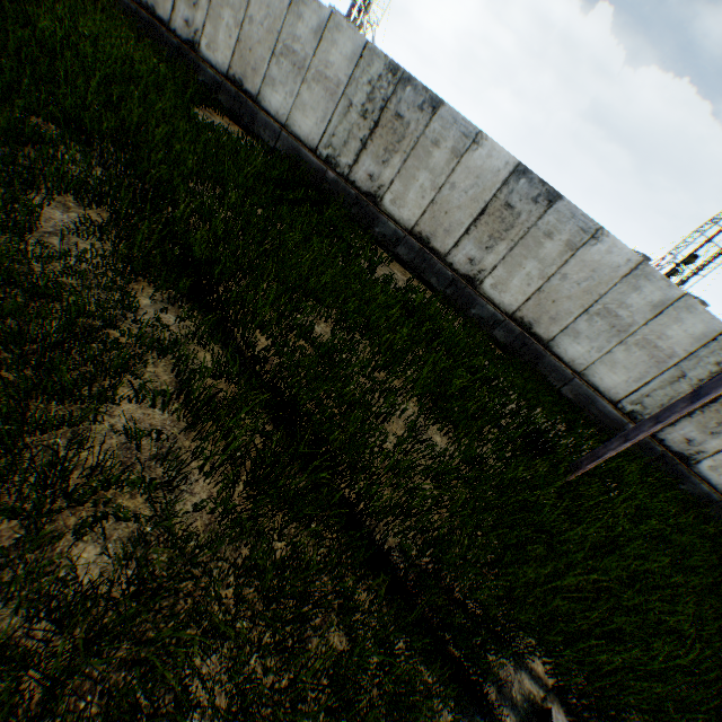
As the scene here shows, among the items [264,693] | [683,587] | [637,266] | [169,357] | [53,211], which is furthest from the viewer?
[637,266]

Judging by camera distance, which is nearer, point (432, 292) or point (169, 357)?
point (169, 357)

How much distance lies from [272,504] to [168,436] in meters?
1.08

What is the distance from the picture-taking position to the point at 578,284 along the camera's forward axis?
29.9 feet

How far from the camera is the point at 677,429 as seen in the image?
9.38m

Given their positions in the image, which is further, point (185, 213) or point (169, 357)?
point (185, 213)

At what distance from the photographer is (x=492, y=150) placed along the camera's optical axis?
8844 millimetres

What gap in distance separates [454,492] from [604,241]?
7.54 m

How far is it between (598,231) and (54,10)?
13122 millimetres

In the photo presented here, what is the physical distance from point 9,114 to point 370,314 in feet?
19.7

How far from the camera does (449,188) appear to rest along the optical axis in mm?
9516

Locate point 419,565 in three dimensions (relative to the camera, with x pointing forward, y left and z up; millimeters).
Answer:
(3629, -584, -2058)

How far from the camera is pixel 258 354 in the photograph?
447 cm

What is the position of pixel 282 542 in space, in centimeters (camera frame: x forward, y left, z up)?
(326, 71, -163)

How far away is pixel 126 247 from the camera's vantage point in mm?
4695

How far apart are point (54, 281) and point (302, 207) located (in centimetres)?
627

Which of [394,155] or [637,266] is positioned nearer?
[637,266]

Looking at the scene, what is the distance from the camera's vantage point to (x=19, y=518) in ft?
7.84

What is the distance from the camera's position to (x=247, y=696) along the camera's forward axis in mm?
2184

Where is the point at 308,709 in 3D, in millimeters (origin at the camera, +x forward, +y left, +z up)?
(2316, 337, -2233)

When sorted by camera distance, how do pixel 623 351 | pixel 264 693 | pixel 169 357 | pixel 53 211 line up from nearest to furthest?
pixel 264 693
pixel 169 357
pixel 53 211
pixel 623 351

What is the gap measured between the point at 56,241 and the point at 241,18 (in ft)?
33.1

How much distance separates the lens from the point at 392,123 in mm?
9516
